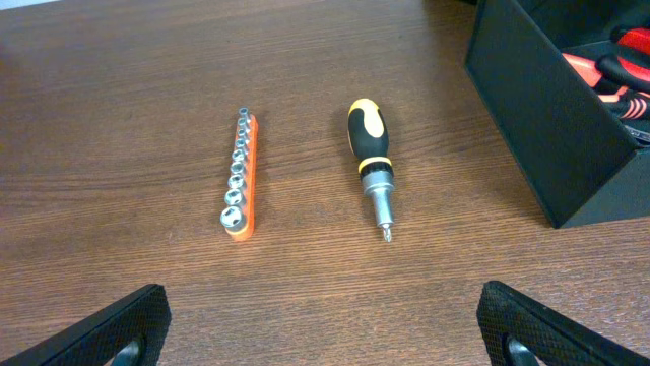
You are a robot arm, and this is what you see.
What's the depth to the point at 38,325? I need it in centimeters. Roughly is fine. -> About 22 cm from the camera.
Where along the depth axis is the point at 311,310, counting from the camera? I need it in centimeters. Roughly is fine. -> Roughly 21 cm from the viewpoint.
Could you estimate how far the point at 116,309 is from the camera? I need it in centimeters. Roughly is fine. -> Roughly 7 cm from the viewpoint.
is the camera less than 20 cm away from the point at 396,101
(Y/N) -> N
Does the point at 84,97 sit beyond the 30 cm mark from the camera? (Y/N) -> Y
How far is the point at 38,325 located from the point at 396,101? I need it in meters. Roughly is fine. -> Approximately 0.32 m.
